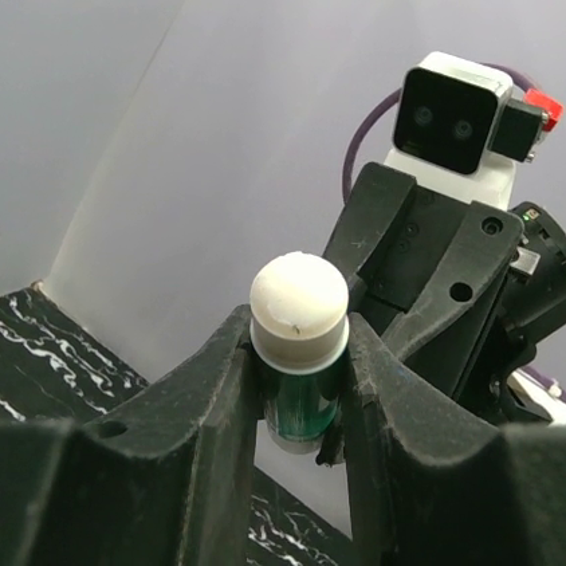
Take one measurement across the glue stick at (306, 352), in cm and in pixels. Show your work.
Physical span ~ 1.6 cm
Edges: (256, 352), (342, 352)
Span in the image = 342 - 256 = 86 px
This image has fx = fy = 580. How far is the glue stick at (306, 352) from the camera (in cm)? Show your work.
Distance = focal length * physical span / span in the image = 580 * 1.6 / 86 = 10.8 cm
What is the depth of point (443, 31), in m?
0.730
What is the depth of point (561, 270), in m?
0.300
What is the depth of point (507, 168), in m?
0.260
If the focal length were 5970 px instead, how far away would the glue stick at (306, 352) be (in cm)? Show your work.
Distance = focal length * physical span / span in the image = 5970 * 1.6 / 86 = 111.1 cm
